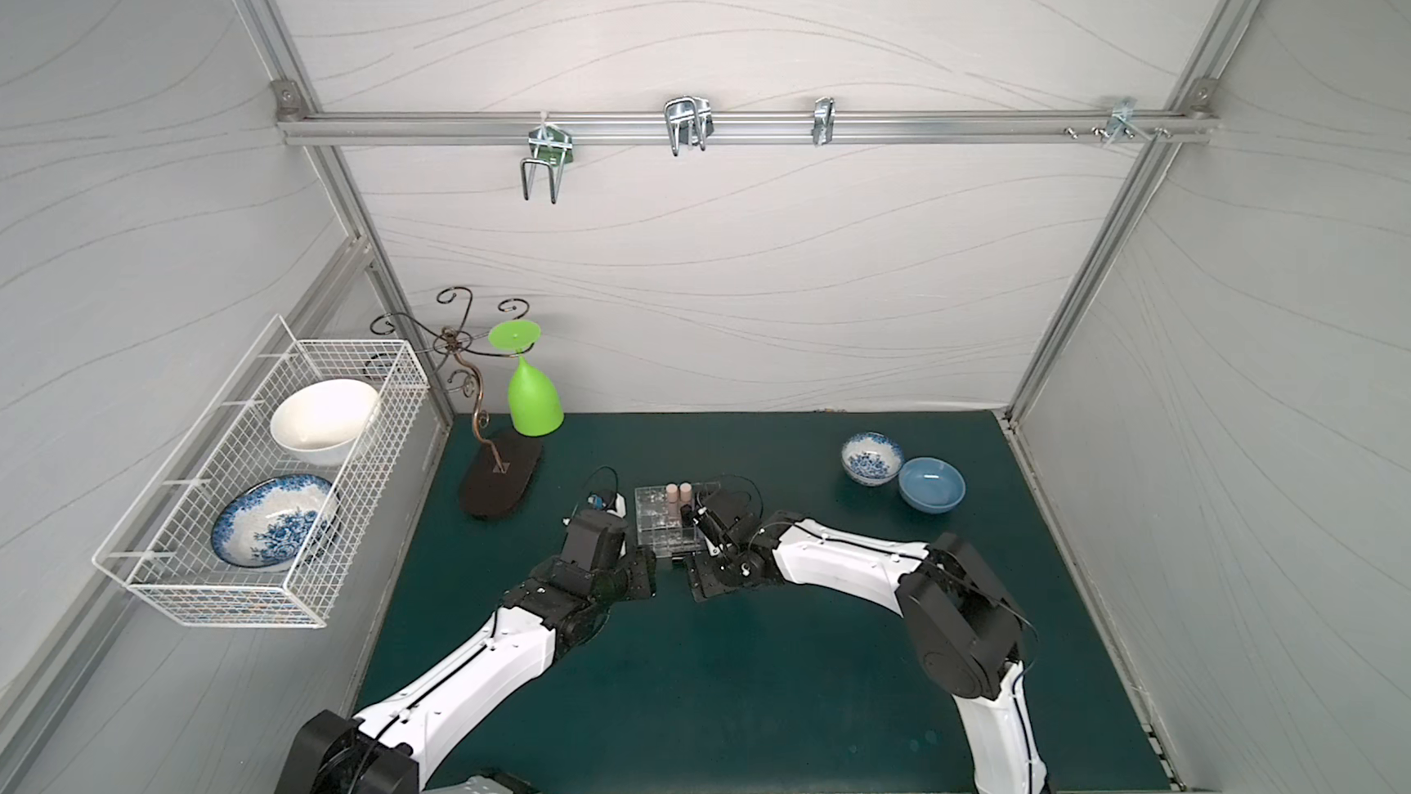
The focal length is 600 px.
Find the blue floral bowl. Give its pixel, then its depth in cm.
(871, 459), 114.6 cm
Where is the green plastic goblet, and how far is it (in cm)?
(536, 410), 93.8 cm
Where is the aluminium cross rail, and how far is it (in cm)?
(1104, 120), 80.1 cm
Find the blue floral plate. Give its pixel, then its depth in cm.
(263, 523), 65.3 cm
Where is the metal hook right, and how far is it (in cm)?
(1121, 123), 79.2 cm
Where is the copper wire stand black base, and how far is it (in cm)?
(499, 476), 111.4 cm
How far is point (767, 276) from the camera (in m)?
1.041
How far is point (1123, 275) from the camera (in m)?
0.981
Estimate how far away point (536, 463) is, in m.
1.133
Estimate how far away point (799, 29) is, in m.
0.761
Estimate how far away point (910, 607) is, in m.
0.525
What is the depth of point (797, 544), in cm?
67.7
